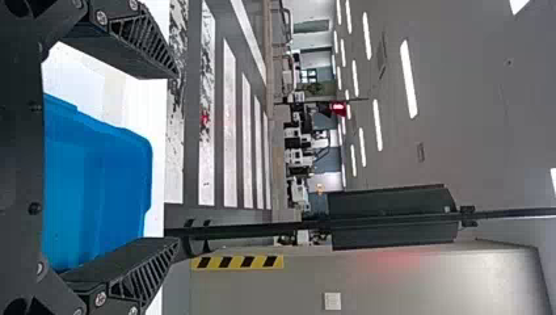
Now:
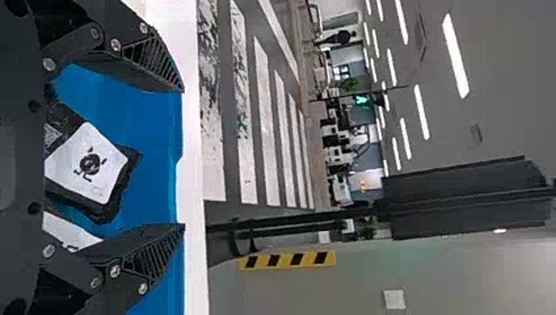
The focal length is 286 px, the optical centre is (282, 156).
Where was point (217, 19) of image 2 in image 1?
[187, 21]
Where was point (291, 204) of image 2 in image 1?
[248, 205]
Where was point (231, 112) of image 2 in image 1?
[195, 115]
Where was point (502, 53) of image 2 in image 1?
[445, 84]
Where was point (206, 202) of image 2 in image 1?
[165, 206]
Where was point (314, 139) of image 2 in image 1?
[276, 141]
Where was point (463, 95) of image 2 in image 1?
[412, 115]
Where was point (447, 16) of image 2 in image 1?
[405, 42]
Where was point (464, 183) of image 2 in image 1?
[395, 204]
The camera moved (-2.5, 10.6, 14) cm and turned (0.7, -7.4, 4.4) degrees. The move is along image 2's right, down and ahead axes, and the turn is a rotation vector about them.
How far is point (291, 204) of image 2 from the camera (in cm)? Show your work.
Match in image 1: (248, 205)
Lens distortion: small
Without the rotation = (248, 205) rotated by (-0.7, 7.4, -4.4) degrees = (289, 209)
Parallax in y = 209 - 204 = 5 px, too small to triangulate
Depth: about 447.7 cm
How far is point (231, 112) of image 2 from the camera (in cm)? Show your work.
Match in image 1: (195, 115)
Lens distortion: small
Without the rotation = (195, 115) rotated by (-0.7, 7.4, -4.4) degrees = (231, 125)
Parallax in y = 125 - 112 = 13 px
Pixels from centre = 125 - 156 = -31 px
Depth = (focal length * move down - pixels from centre * move ahead) / parallax = (286 * 10.6 - (-31) * 14) / 13 = (3031.6 - (-434)) / 13 = 3465.6 / 13 = 266.6 cm
